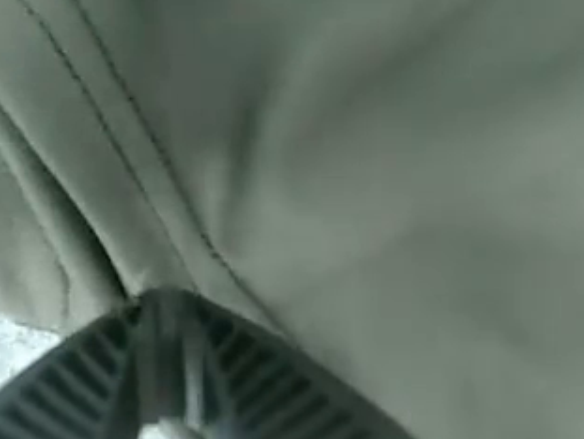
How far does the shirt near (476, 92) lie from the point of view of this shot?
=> 14.5 cm, roughly.
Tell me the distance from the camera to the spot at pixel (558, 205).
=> Looks like 15.2 cm.
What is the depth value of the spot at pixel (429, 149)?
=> Roughly 14.7 cm from the viewpoint.
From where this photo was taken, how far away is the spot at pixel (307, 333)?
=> The camera is 15.8 cm from the spot at pixel (307, 333).
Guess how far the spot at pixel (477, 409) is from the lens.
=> The depth is 16.2 cm.
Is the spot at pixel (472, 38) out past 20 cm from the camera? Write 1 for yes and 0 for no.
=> 0
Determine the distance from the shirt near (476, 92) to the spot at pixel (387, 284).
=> Roughly 3.8 cm.
